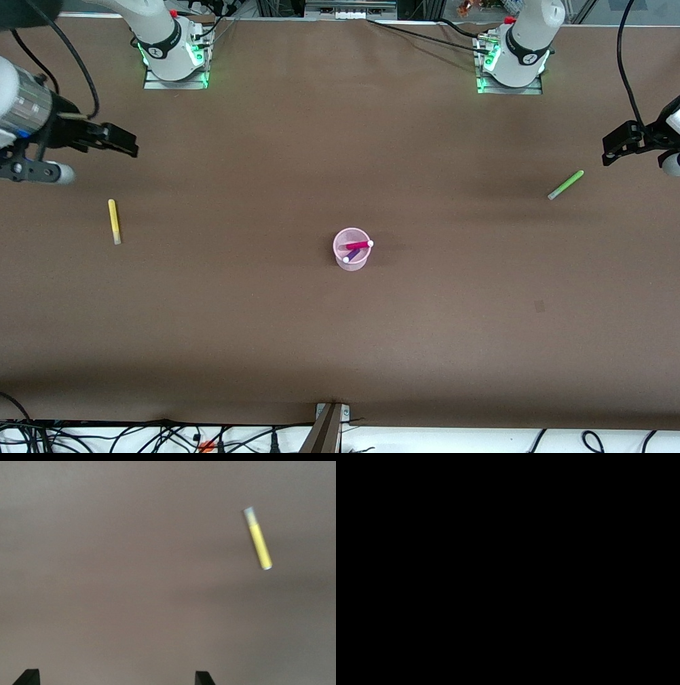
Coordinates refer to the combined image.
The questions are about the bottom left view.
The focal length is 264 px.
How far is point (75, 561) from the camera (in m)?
0.569
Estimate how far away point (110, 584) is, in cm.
58.0
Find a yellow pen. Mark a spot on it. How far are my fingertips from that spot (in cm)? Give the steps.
Where the fingertips would meet: at (120, 676), depth ~ 16.4 cm
Yellow pen: at (257, 538), depth ~ 52.0 cm
Forward = object depth - fingertip depth = 52.0 - 16.4 = 35.6 cm
Right of the fingertips ~ 25.0 cm
Down from the fingertips ~ -14.4 cm
Distance = sqrt(forward**2 + right**2 + down**2) = sqrt(35.6**2 + 25.0**2 + (-14.4)**2) = 45.8 cm
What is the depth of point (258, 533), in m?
0.517
